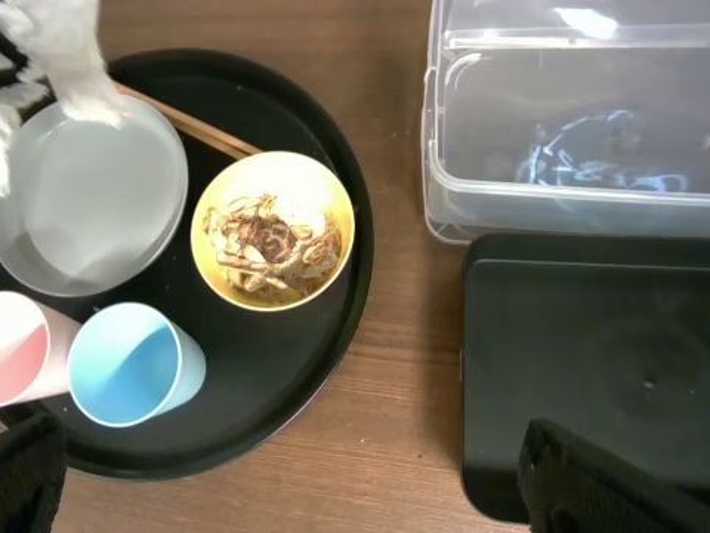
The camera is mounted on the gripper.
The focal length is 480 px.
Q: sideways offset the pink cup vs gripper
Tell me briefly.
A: It's 0.206 m left.
